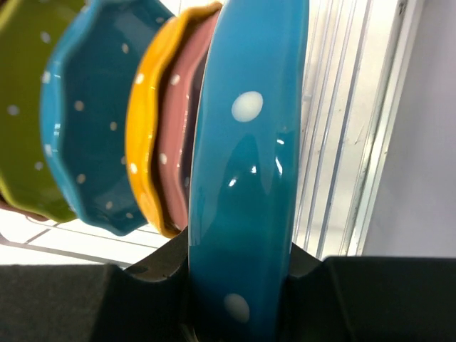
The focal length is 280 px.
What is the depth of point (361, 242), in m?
0.347
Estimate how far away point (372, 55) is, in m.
0.313
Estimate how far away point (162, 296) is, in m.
0.052
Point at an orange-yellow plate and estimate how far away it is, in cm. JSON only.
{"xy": [162, 50], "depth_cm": 16.1}
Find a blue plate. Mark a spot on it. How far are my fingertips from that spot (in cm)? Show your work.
Where the fingertips would meet: pixel (227, 217), depth ≈ 14.9 cm
Blue plate: pixel (246, 152), depth ≈ 6.8 cm
Forward = object depth - fingertip depth = 6.8 - 14.9 = -8.1 cm
Right of the fingertips ≈ 0.6 cm
Down from the fingertips ≈ -2.8 cm
Distance = sqrt(forward^2 + right^2 + down^2) = sqrt((-8.1)^2 + 0.6^2 + (-2.8)^2) = 8.6 cm
